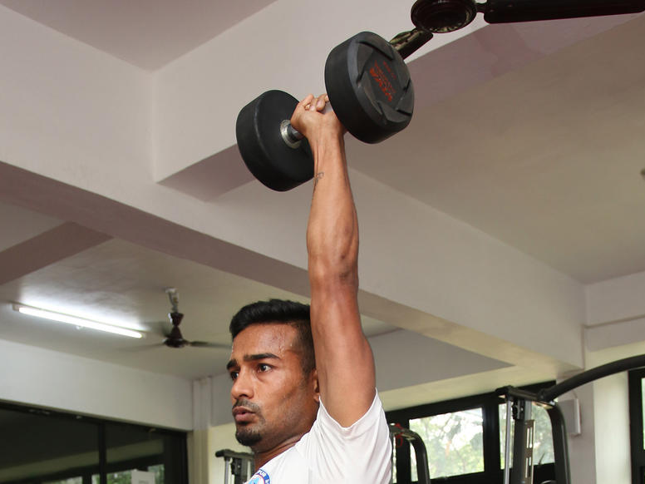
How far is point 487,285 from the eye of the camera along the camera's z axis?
5.25 metres

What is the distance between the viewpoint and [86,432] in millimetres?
7380

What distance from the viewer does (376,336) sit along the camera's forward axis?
7.28 meters

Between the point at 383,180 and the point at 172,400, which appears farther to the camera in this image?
the point at 172,400

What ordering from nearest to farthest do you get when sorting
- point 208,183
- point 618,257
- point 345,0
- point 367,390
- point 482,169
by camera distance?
1. point 367,390
2. point 345,0
3. point 208,183
4. point 482,169
5. point 618,257

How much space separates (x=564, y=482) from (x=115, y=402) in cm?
402

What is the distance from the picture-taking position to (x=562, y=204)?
498cm

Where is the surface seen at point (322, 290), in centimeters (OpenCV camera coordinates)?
(0, 6, 126)

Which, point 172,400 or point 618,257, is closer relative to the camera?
point 618,257

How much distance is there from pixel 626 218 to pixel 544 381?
72.6 inches

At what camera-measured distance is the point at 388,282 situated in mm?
4504

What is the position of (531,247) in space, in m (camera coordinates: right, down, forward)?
(1.20, 0.03, 5.57)

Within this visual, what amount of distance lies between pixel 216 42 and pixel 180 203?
587 mm

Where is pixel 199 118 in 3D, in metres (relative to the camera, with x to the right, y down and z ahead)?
(-0.43, -0.43, 3.38)

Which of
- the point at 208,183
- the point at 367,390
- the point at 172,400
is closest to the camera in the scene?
the point at 367,390

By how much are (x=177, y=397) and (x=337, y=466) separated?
694 centimetres

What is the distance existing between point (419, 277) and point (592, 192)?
98 centimetres

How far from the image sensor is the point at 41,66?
318 centimetres

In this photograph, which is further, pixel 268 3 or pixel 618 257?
pixel 618 257

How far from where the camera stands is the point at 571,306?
19.6 feet

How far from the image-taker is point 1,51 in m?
3.08

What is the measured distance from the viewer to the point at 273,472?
1397mm

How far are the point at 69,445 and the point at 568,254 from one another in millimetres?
3940
